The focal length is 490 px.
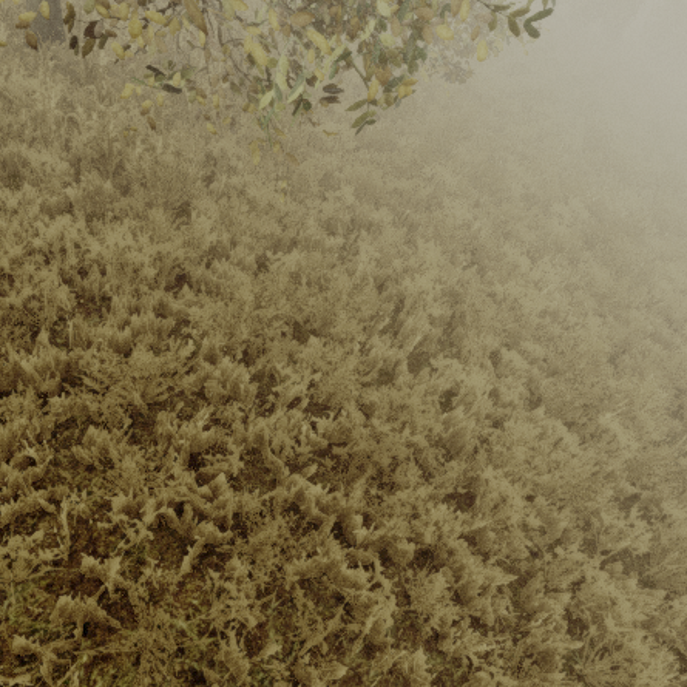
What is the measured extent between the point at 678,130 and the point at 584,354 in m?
17.1

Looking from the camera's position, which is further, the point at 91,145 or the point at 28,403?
the point at 91,145

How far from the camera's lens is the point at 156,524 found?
3396 millimetres

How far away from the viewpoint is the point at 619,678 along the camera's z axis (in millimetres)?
3491

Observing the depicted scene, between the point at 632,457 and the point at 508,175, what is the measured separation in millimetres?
5466

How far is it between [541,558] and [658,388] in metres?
3.21

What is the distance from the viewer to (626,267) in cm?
857

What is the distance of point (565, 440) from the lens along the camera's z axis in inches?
200

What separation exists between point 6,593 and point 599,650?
14.4 feet

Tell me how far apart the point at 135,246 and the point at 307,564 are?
10.1ft

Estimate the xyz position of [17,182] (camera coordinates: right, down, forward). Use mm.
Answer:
(-3609, -1758, 5417)

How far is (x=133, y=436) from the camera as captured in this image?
3837 mm

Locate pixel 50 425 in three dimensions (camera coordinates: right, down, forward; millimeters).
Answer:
(-1958, 552, 3186)

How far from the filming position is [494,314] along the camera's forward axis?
6.31 metres

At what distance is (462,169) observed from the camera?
869 cm

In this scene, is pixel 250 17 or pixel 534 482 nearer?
pixel 534 482

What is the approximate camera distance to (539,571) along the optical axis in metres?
3.97

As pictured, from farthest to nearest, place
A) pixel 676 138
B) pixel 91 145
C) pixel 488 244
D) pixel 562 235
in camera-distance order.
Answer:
pixel 676 138
pixel 562 235
pixel 488 244
pixel 91 145

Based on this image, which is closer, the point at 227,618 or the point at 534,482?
the point at 227,618

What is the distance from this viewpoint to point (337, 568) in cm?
345

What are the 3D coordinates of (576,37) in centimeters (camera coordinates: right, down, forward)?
(1189, -1559, 2678)

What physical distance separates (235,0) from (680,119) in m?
22.6

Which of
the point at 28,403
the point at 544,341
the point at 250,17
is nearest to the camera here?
the point at 28,403
